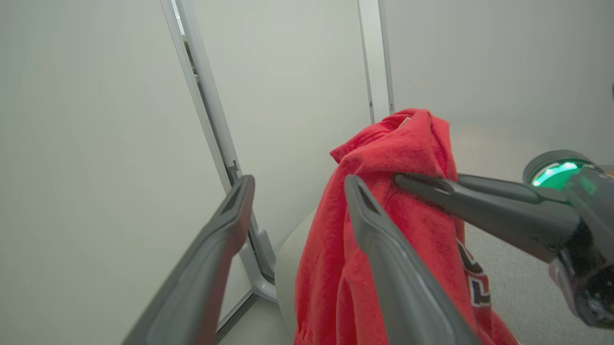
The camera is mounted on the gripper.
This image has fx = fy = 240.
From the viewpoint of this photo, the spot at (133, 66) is 0.504 meters away.
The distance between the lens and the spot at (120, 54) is 0.483 meters.
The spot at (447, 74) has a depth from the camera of 1.029 meters.
